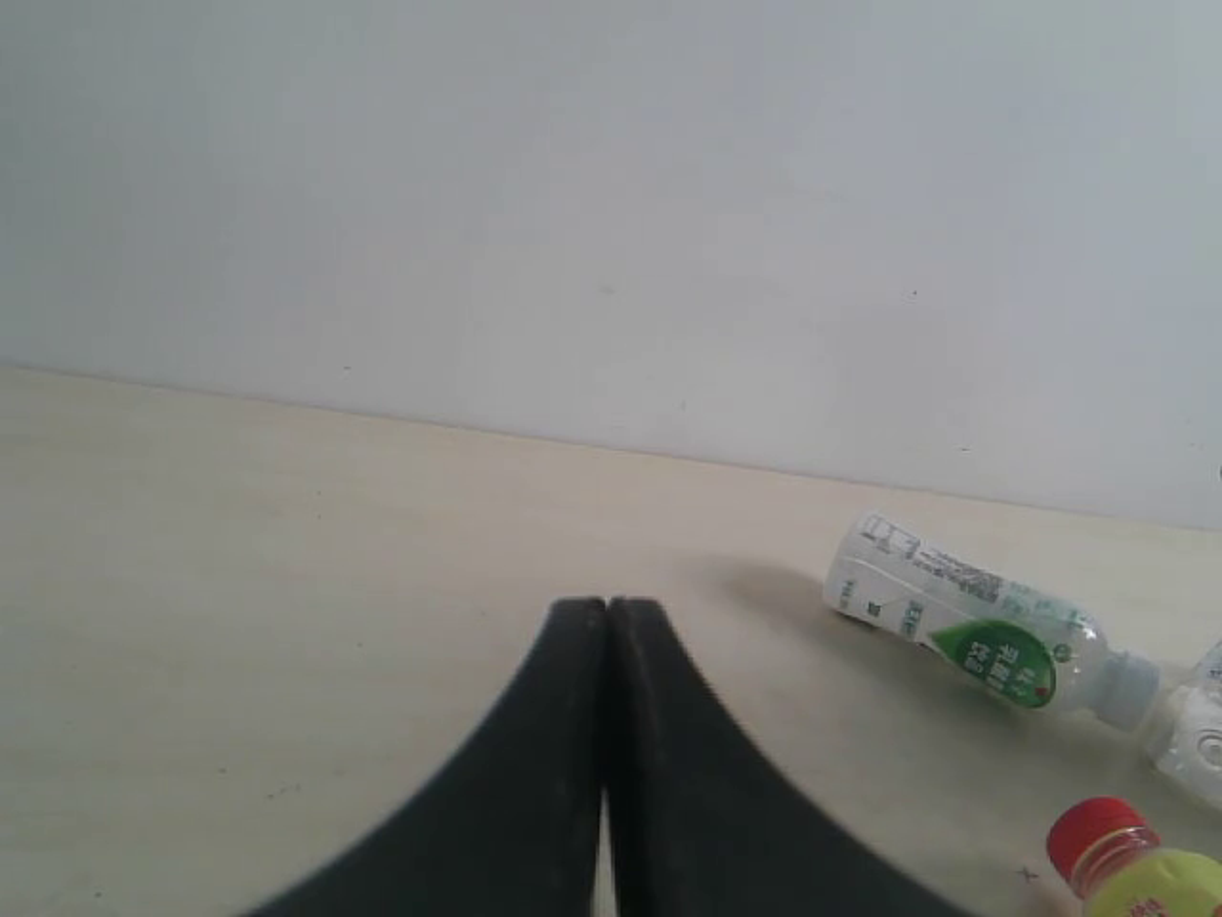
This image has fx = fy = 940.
**Give me the signed offset of the bottle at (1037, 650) from the camera along each of the axes x right, y up, z backward, in meters.**
0.230, -0.125, -0.507

